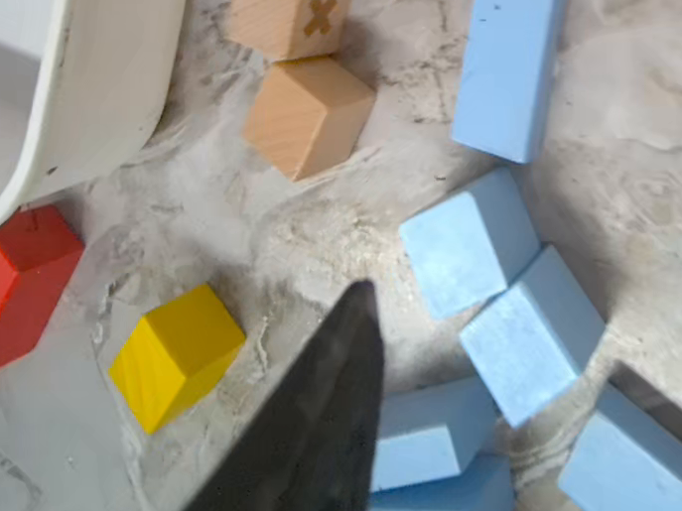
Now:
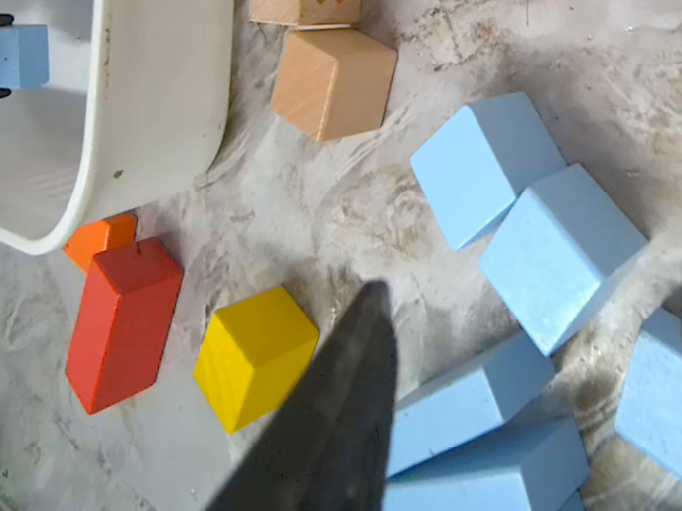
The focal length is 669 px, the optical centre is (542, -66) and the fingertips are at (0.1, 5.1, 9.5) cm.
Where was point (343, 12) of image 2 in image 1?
[325, 43]
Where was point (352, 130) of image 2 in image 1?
[324, 167]
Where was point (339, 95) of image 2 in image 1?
[321, 140]
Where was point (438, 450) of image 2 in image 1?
[396, 485]
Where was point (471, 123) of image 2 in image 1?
[470, 206]
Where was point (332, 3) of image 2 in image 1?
[317, 36]
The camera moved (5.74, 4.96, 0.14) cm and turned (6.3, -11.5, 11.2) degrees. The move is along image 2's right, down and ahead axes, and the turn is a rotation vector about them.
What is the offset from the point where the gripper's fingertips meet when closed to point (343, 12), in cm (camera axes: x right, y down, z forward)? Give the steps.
Match in image 1: (325, 43)
Lens distortion: small
With the camera's turn undone = (325, 43) rotated by (-6.3, 11.5, -11.2) degrees = (493, 141)
Shift in x = 493 - 343 = 150 px
Pixels from centre = 493 - 542 = -49 px
Depth = (focal length * move right - pixels from centre * move ahead) / shift = (669 * 5.74 - (-49) * 0.14) / 150 = (3840.06 - (-6.86)) / 150 = 3846.92 / 150 = 25.6 cm
Right of the camera: about -7.6 cm
Down from the camera: about 2.8 cm
Offset = (right, down, depth) - fingertips = (-7.6, 2.8, 25.6) - (0.1, 5.1, 9.5) = (-7.7, -2.3, 16.1) cm
Between the fingers? no
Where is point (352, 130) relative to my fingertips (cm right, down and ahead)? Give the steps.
Match in image 1: (324, 167)
Lens distortion: small
With the camera's turn undone = (324, 167) rotated by (-6.3, 11.5, -11.2) degrees = (514, 268)
Shift in x = 514 - 352 = 162 px
Pixels from centre = 514 - 542 = -28 px
Depth = (focal length * move right - pixels from centre * move ahead) / shift = (669 * 5.74 - (-28) * 0.14) / 162 = (3840.06 - (-3.92)) / 162 = 3843.98 / 162 = 23.7 cm
Right of the camera: about -6.7 cm
Down from the camera: about 6.5 cm
Offset = (right, down, depth) - fingertips = (-6.7, 6.5, 23.7) - (0.1, 5.1, 9.5) = (-6.8, 1.4, 14.2) cm
Between the fingers? no
